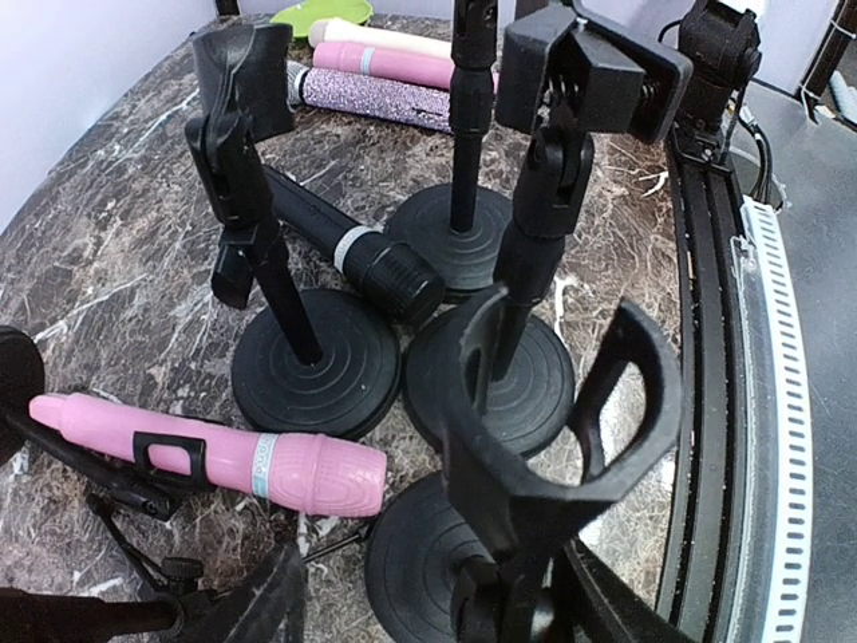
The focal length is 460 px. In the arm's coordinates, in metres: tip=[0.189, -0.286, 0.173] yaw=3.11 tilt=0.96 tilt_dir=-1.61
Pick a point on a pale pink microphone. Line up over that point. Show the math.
Pale pink microphone: at (311, 474)
Spot straight below the gripper: (424, 571)
Gap right in the image ≈ -0.057 m
Gap up in the image ≈ 0.047 m
Image right, in the arm's axes = (cos(yaw), sin(yaw)) = (cos(3.11), sin(3.11)) = (-1.000, 0.032)
Image up, in the arm's axes = (-sin(yaw), cos(yaw)) = (-0.032, -1.000)
Move = gap right × image right + gap up × image up = -0.057 × (-1.000, 0.032) + 0.047 × (-0.032, -1.000) = (0.055, -0.049) m
New position = tip + move = (0.189, -0.286) + (0.055, -0.049) = (0.244, -0.335) m
Distance to move = √(0.055² + (-0.049)²) = 0.074 m
Lined up to begin with (within 0.02 m)? 0.074 ≥ 0.02, so no
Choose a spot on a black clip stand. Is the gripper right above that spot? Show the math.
Black clip stand: at (453, 224)
Spot straight below the gripper: (424, 571)
Gap right in the image ≈ 0.024 m
Gap up in the image ≈ 0.224 m
Image right, in the arm's axes = (cos(yaw), sin(yaw)) = (cos(3.11), sin(3.11)) = (-1.000, 0.032)
Image up, in the arm's axes = (-sin(yaw), cos(yaw)) = (-0.032, -1.000)
Move = gap right × image right + gap up × image up = 0.024 × (-1.000, 0.032) + 0.224 × (-0.032, -1.000) = (-0.031, -0.223) m
New position = tip + move = (0.189, -0.286) + (-0.031, -0.223) = (0.158, -0.509) m
Distance to move = √((-0.031)² + (-0.223)²) = 0.225 m
Lined up (within 0.02 m)? 0.225 ≥ 0.02, so no
